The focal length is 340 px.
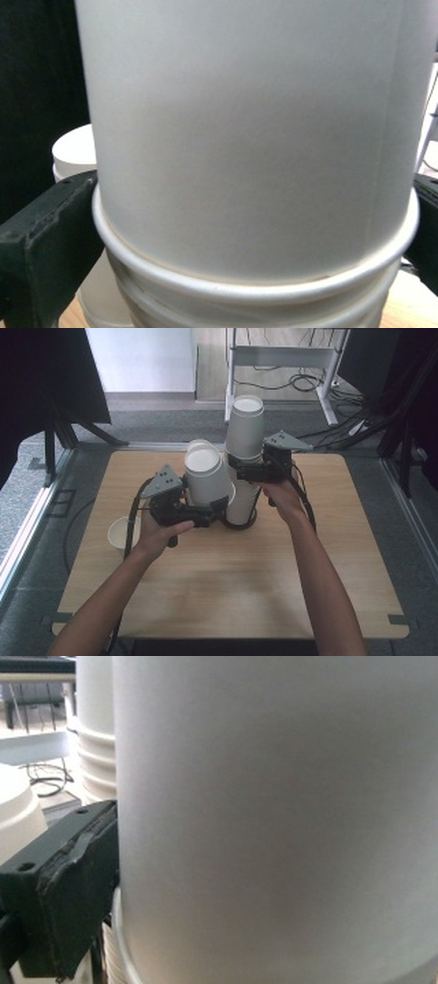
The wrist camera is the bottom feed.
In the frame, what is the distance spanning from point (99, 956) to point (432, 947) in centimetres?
22.5

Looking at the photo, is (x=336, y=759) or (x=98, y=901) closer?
(x=336, y=759)

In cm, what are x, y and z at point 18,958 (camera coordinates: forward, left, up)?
(7.2, 4.1, -2.8)

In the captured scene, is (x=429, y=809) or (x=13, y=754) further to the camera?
(x=13, y=754)

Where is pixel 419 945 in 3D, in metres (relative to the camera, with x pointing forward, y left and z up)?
(0.058, -0.036, -0.023)

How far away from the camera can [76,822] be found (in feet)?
0.287

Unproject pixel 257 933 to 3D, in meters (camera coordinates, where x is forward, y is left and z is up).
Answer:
(0.055, -0.006, -0.019)

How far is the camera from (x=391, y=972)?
0.059m

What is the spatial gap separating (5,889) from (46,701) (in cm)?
362.9

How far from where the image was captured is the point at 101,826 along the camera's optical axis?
8.6 centimetres

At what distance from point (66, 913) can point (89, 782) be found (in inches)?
5.33

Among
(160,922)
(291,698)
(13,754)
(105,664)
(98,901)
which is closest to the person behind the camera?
(291,698)

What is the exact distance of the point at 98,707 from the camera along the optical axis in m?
0.177

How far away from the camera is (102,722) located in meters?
0.178

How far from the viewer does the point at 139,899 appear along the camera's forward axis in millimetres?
67

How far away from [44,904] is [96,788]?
13.4 centimetres

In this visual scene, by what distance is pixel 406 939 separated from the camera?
0.055 m

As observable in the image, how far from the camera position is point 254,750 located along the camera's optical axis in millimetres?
43

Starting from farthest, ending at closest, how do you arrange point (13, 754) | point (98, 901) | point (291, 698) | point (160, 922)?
point (13, 754), point (98, 901), point (160, 922), point (291, 698)

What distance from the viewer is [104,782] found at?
19.1 cm

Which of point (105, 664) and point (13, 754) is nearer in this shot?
point (105, 664)
